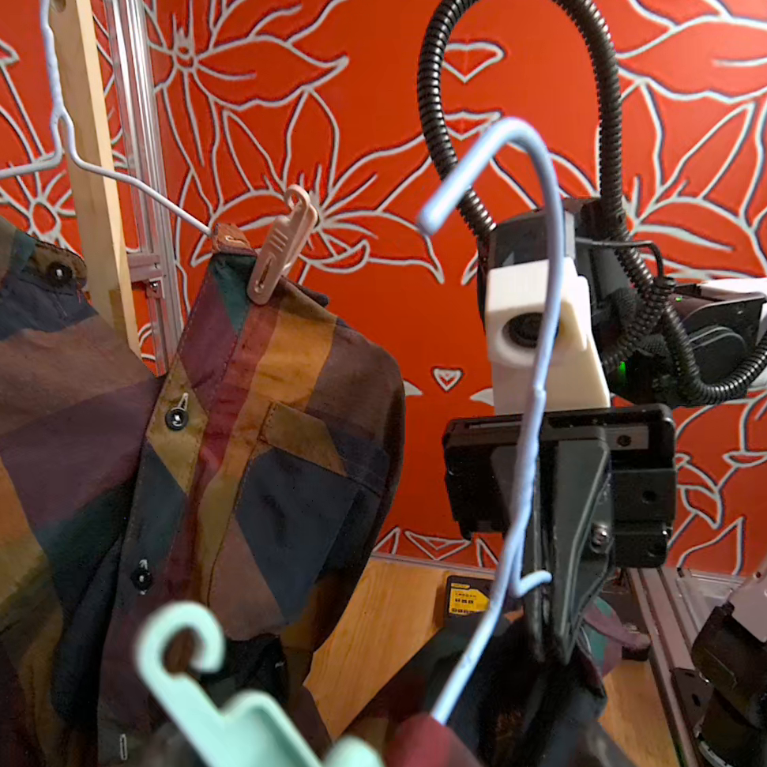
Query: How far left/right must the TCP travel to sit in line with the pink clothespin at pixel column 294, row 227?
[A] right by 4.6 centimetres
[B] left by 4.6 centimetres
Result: B
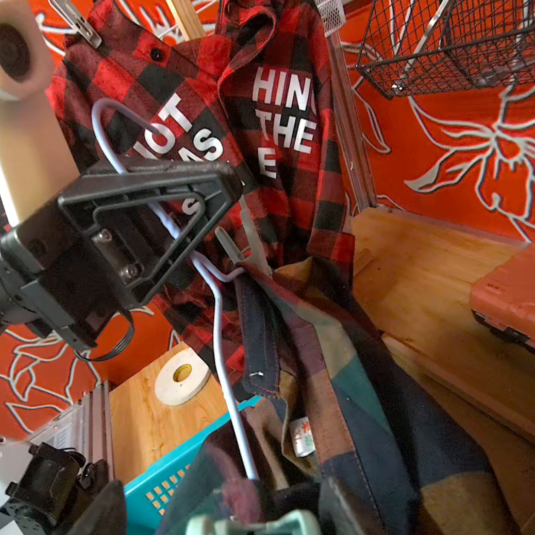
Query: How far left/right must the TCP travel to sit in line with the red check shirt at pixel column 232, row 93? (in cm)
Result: right by 0.3 centimetres
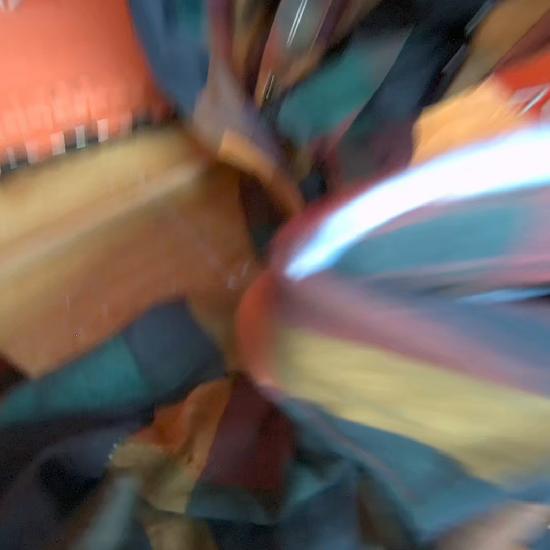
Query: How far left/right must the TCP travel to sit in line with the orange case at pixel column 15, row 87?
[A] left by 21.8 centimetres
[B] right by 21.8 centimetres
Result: A
